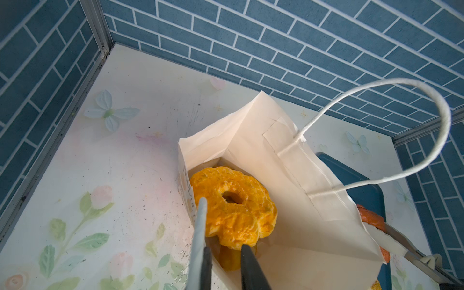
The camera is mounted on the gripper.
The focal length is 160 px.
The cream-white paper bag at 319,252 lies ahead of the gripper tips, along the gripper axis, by 0.074 meters.
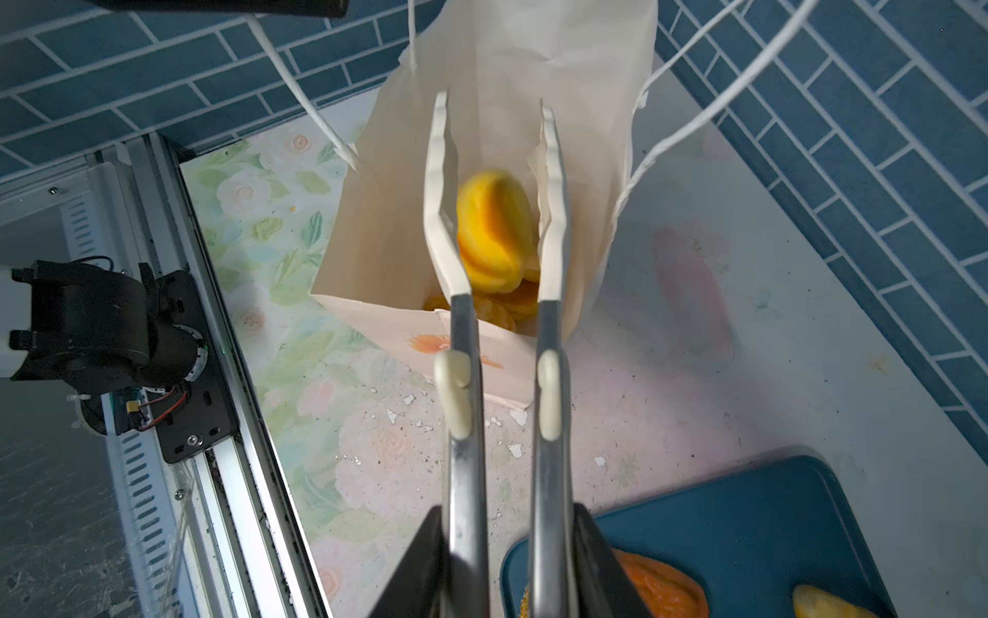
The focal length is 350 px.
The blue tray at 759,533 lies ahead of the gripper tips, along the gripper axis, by 0.171 meters.
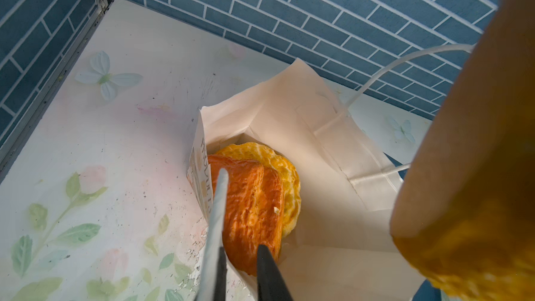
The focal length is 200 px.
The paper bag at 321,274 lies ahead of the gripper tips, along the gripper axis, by 0.079 meters.
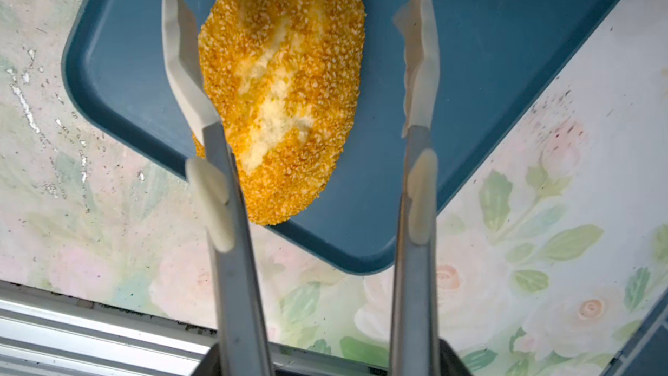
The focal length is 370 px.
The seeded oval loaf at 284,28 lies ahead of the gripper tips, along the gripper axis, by 0.122 meters.
